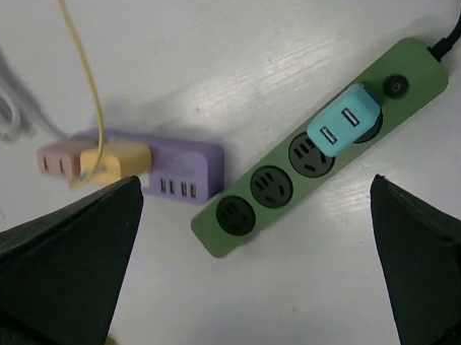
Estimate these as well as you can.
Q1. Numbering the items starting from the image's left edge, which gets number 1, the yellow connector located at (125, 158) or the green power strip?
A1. The yellow connector.

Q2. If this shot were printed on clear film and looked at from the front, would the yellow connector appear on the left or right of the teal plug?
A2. Left.

